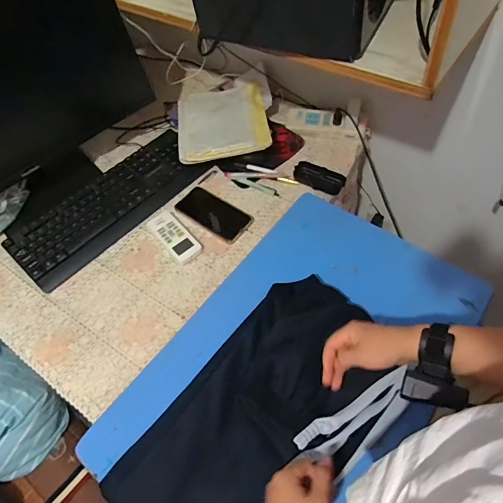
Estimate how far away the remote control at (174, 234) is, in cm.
77.9
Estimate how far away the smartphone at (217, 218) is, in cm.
80.7
